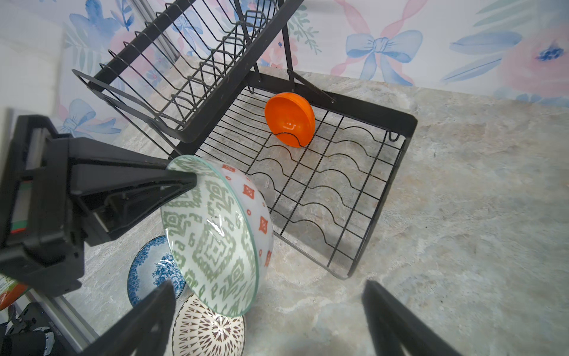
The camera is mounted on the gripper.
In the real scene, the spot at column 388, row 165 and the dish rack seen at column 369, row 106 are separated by 11.1 cm, point to point.
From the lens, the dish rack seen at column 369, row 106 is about 37.7 cm away.
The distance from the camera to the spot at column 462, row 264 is 30.0 cm.
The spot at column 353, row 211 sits 36.5 cm from the camera.
